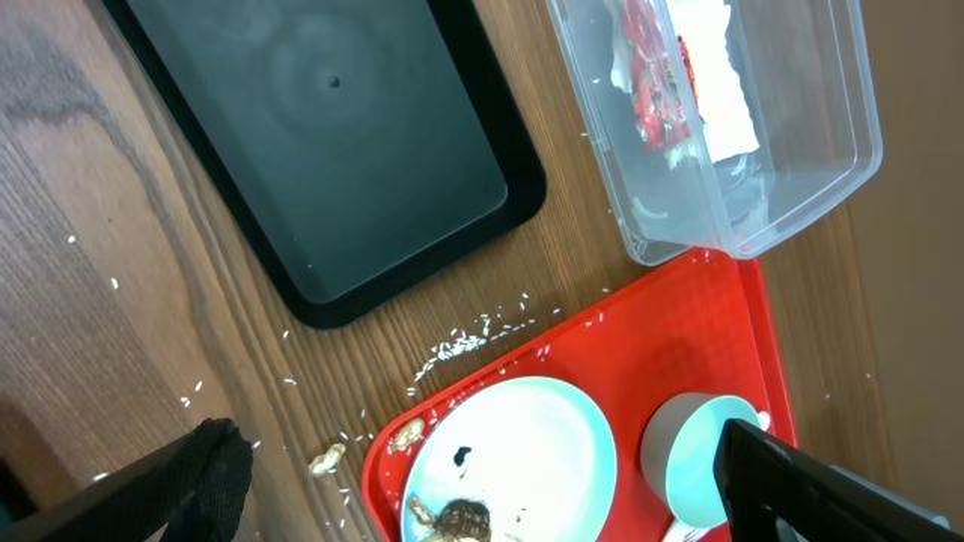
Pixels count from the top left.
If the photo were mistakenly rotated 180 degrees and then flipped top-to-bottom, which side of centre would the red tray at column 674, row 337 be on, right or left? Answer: Left.
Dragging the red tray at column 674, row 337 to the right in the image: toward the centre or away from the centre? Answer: Away from the centre.
